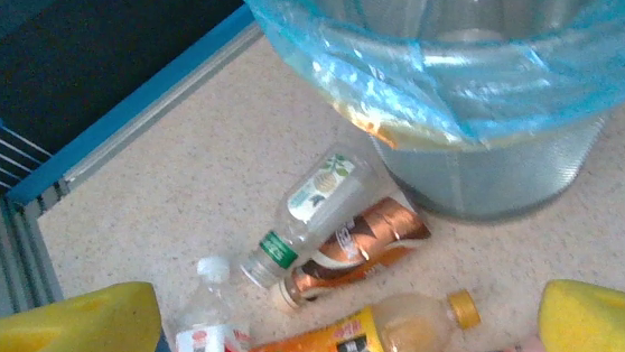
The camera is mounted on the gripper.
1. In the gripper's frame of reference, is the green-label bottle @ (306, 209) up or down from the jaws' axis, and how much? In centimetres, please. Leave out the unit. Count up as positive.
-17.7
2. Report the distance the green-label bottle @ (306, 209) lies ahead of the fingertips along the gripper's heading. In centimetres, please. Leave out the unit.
28.6
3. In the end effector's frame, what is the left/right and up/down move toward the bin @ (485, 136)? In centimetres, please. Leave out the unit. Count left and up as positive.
(-7.8, -3.3)
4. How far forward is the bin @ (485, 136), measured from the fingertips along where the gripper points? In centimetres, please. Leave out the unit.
15.0
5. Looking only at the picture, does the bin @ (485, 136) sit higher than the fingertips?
yes
